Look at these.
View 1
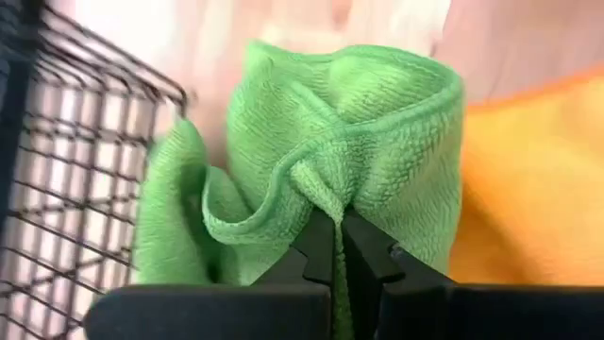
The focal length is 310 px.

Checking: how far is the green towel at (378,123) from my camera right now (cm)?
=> approximately 9.8 cm
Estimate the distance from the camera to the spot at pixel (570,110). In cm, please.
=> approximately 11.8 cm
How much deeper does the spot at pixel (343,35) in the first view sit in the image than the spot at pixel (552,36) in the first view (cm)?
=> approximately 3.2 cm
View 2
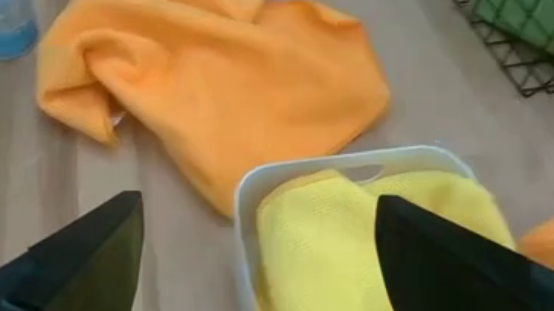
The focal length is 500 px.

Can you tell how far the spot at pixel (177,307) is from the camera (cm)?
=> approximately 29.9 cm
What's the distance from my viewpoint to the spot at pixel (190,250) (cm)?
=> approximately 31.9 cm
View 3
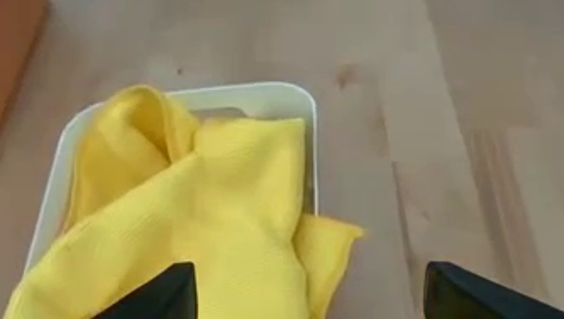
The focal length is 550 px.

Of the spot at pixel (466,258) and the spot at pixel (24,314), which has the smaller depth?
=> the spot at pixel (24,314)
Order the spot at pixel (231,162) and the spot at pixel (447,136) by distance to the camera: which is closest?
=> the spot at pixel (231,162)
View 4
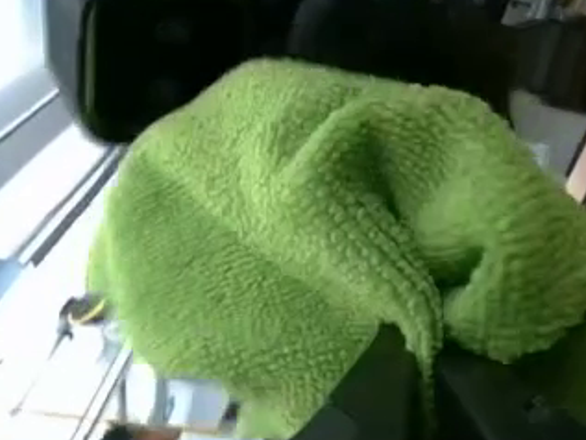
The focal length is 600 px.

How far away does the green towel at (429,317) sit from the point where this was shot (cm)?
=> approximately 9.0 cm
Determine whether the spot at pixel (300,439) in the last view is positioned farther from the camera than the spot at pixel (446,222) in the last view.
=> nope
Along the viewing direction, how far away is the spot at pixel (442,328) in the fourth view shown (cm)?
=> approximately 9.1 cm
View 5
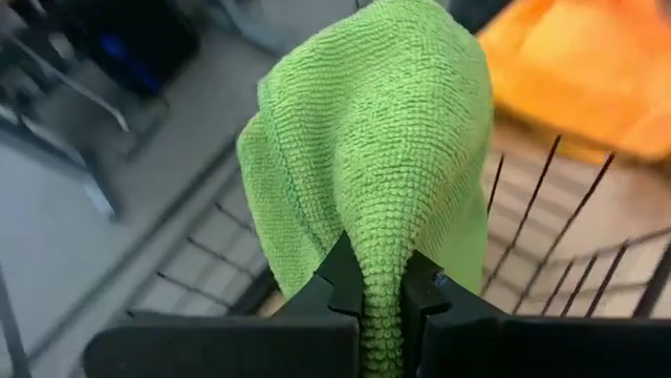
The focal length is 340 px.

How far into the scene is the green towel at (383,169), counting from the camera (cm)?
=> approximately 9.3 cm
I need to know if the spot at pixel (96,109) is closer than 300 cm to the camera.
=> yep
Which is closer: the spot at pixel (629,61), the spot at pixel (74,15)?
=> the spot at pixel (629,61)
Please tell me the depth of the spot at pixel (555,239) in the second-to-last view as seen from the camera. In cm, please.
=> approximately 8.5 cm
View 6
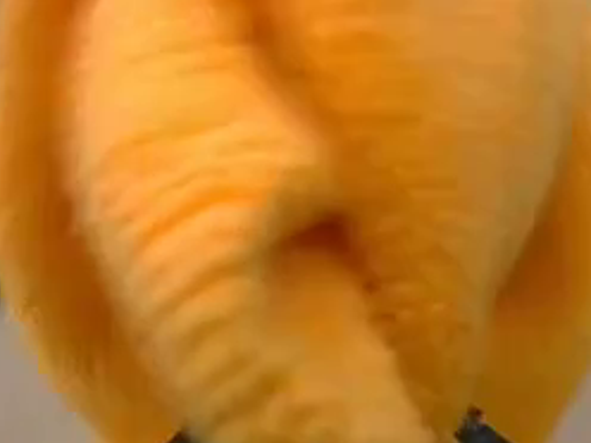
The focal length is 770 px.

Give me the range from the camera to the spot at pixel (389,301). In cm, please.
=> approximately 7.3 cm
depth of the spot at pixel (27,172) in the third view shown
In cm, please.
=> approximately 38.9 cm
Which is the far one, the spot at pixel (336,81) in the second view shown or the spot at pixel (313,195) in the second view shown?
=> the spot at pixel (336,81) in the second view shown
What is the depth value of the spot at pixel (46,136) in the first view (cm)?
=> approximately 23.3 cm
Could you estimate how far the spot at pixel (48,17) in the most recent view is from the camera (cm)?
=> approximately 8.3 cm
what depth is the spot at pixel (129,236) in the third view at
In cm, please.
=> approximately 24.2 cm
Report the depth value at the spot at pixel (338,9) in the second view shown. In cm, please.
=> approximately 46.7 cm
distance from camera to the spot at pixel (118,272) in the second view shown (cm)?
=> approximately 8.4 cm
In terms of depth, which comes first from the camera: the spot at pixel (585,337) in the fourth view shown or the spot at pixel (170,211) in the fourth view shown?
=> the spot at pixel (585,337) in the fourth view shown
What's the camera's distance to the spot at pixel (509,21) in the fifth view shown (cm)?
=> approximately 32.9 cm
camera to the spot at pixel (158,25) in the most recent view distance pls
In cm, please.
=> approximately 7.5 cm
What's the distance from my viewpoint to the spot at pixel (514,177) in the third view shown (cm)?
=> approximately 33.8 cm
